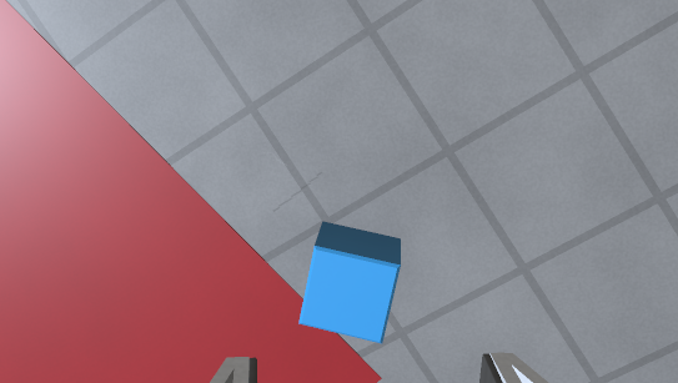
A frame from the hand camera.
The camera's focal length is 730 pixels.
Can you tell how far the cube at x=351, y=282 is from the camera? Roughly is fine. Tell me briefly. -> About 185 mm.
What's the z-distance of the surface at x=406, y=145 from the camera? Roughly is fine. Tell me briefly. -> Roughly 197 mm.
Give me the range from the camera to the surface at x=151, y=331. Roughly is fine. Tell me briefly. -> About 218 mm.
